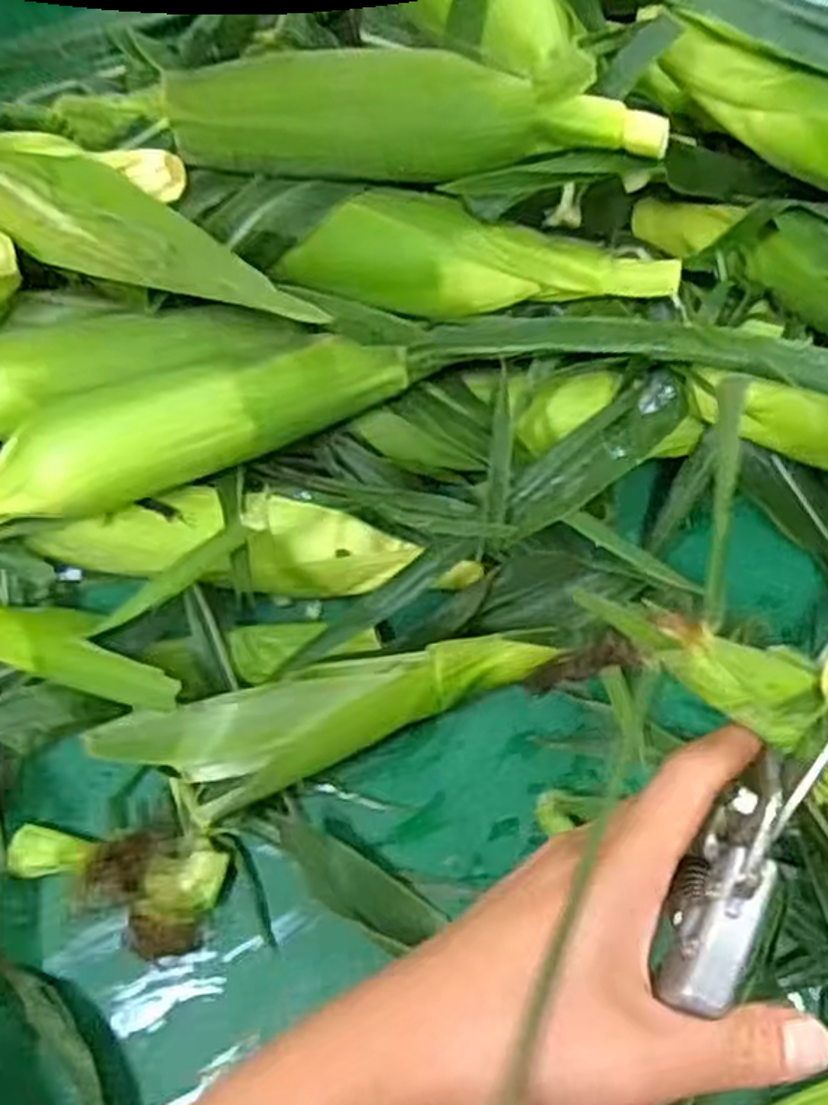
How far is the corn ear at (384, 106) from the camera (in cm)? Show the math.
Edge pixels: (167, 118), (665, 118)
True size ~ 24.1 cm
Size in the image = 665 - 167 = 498 px
Focal length ~ 1020 px
Distance from the camera = focal length * true size / size in the image = 1020 * 24.1 / 498 = 49.4 cm
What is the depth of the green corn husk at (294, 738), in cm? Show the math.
Edge pixels: (101, 759), (546, 648)
True size ~ 23.7 cm
Size in the image = sqrt((546 - 101)**2 + (759 - 648)**2) = 459 px
Distance from the camera = focal length * true size / size in the image = 1020 * 23.7 / 459 = 52.7 cm
